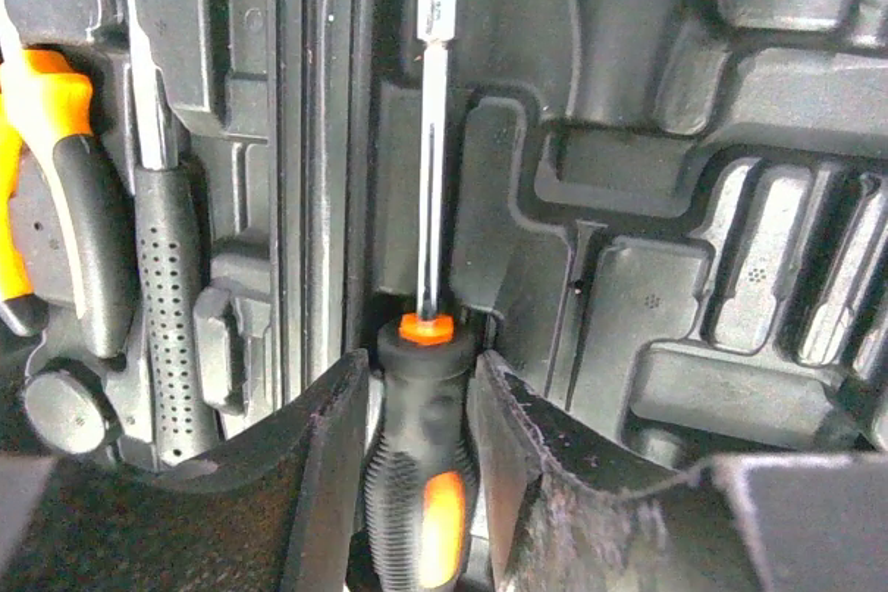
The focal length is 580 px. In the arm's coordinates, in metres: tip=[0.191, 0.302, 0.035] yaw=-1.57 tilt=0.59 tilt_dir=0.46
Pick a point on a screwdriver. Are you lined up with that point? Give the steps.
Screwdriver: pixel (165, 213)
Spot straight below the gripper: (420, 364)
Error right in the picture ≈ -0.079 m
Error up in the picture ≈ 0.034 m
Picture right, in the arm's axes = (cos(yaw), sin(yaw)) = (cos(-1.57), sin(-1.57)) = (0.001, -1.000)
Picture up, in the arm's axes = (-sin(yaw), cos(yaw)) = (1.000, 0.001)
Move = error right × picture right + error up × picture up = -0.079 × (0.001, -1.000) + 0.034 × (1.000, 0.001) = (0.034, 0.079) m
Target = tip + move = (0.191, 0.302) + (0.034, 0.079) = (0.225, 0.381) m
Length of the move = √(0.034² + 0.079²) = 0.086 m
Lined up (within 0.02 m)? 0.086 ≥ 0.02, so no
